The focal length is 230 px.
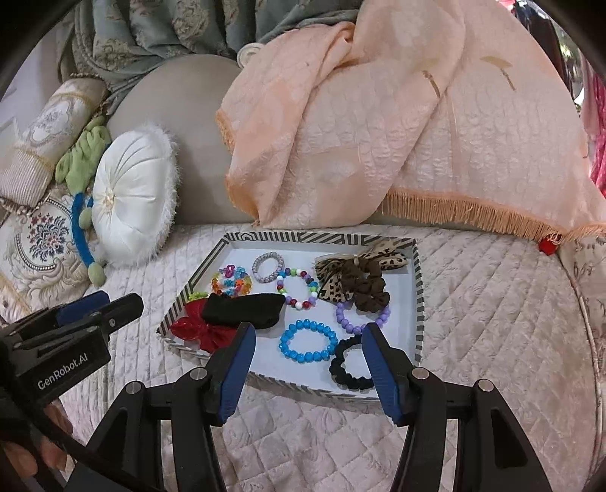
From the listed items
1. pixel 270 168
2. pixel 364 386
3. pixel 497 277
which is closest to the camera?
pixel 364 386

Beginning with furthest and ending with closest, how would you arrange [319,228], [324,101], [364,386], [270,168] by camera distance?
[319,228] > [270,168] > [324,101] > [364,386]

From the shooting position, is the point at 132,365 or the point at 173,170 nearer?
the point at 132,365

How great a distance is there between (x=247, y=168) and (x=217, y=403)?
0.401 metres

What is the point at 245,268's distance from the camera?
385 millimetres

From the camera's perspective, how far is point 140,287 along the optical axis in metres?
0.420

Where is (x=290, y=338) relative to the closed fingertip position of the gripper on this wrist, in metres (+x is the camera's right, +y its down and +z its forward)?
(-0.019, 0.048, 0.143)

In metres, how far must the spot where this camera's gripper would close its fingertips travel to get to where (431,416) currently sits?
0.086

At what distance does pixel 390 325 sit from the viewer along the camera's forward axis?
0.259 metres

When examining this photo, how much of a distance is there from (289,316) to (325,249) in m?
0.128

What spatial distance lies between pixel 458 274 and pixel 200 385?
1.125 ft

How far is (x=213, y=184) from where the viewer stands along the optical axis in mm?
512

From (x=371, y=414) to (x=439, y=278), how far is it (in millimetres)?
208

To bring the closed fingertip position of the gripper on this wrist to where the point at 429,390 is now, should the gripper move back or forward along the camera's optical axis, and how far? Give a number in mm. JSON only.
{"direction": "back", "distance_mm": 66}

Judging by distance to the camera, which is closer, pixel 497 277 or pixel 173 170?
pixel 497 277

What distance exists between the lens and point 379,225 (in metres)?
0.408

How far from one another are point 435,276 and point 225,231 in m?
0.456

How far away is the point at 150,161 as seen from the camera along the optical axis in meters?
0.406

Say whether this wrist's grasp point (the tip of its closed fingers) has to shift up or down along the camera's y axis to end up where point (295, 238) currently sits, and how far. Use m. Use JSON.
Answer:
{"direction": "up", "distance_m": 0.085}

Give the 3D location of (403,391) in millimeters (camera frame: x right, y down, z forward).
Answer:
(34, 42, 67)

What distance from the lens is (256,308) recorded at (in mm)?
278

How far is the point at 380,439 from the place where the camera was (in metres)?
0.170

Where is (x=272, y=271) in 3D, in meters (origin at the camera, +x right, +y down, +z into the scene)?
(-0.052, 0.004, 0.369)

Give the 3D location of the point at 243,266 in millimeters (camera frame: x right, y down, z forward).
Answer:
(-106, -4, 392)

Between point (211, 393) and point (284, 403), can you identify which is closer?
point (211, 393)

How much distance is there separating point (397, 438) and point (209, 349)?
233 mm

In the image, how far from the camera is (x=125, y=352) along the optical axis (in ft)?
0.965
